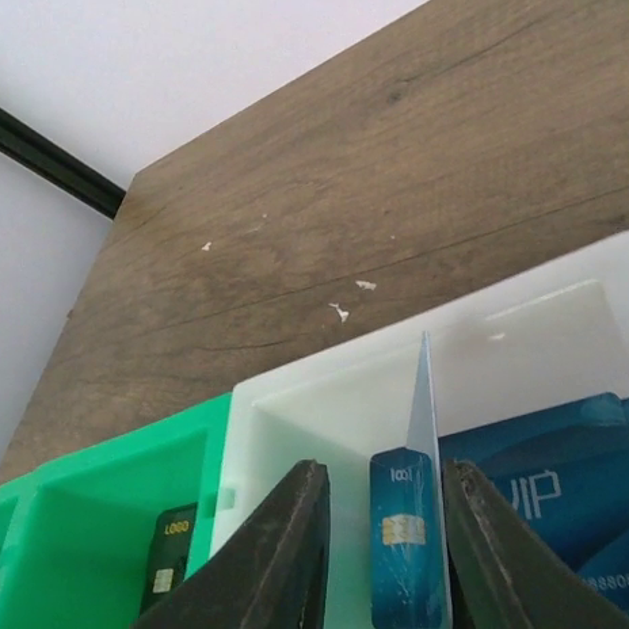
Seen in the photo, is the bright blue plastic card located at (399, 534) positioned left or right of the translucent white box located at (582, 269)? left
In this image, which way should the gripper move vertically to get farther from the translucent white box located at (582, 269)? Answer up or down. down
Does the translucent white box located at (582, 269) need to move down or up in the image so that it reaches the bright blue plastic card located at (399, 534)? down
